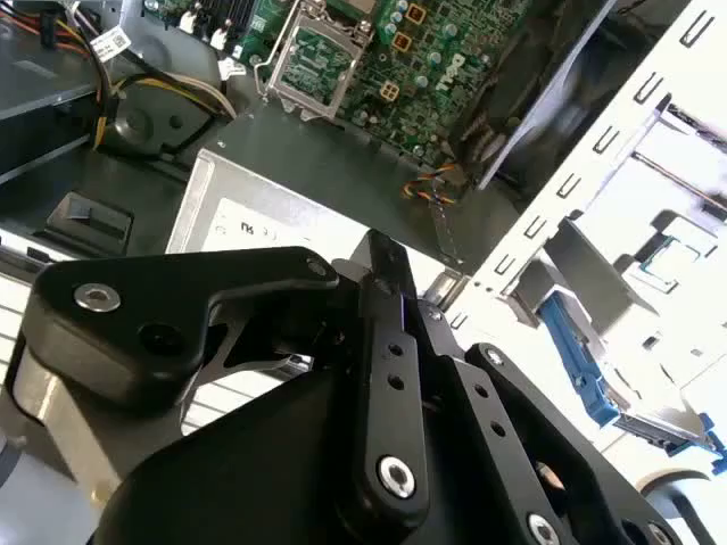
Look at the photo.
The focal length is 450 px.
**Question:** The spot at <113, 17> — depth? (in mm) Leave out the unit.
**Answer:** 298

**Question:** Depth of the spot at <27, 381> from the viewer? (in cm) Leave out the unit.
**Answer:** 7.0

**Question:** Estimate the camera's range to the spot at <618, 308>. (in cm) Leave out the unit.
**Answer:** 26.5

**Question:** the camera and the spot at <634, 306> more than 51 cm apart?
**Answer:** no

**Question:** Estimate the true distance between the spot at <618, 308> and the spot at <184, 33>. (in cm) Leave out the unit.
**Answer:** 33.6

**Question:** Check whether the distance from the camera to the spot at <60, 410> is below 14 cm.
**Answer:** yes

